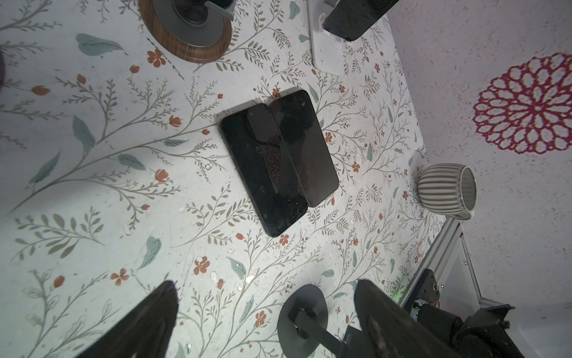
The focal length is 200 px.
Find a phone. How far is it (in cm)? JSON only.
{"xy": [249, 128], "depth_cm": 23.6}
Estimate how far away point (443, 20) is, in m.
0.420
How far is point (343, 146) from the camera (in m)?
0.333
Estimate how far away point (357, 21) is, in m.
0.285
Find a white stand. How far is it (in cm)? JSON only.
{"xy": [326, 42], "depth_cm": 32.0}
